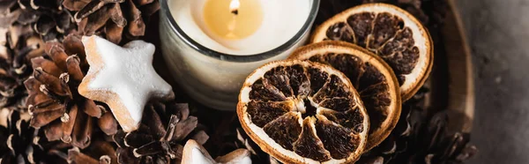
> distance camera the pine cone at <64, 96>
47 cm
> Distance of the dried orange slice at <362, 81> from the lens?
47 cm
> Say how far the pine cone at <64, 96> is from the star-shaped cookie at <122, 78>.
3 cm
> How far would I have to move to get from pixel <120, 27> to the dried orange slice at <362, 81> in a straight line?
12 cm
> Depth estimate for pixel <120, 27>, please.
48 cm
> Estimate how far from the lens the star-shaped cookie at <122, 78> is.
46 cm
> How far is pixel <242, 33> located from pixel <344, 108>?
7 cm
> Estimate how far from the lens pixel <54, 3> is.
50 cm
